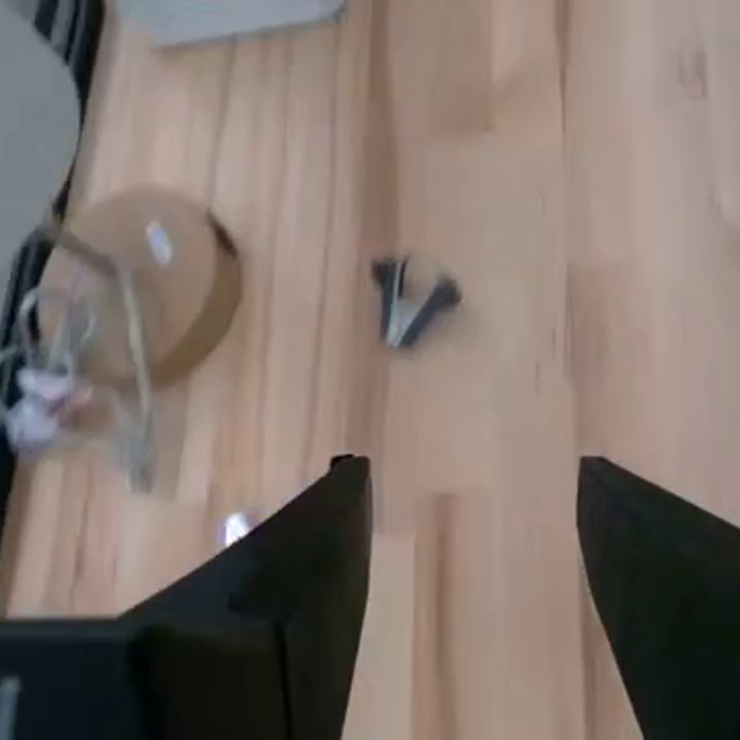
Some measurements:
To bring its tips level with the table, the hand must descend eleven inches.
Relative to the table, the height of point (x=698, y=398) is zero inches.
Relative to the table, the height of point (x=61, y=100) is seven inches.
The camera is fifteen inches above the table.
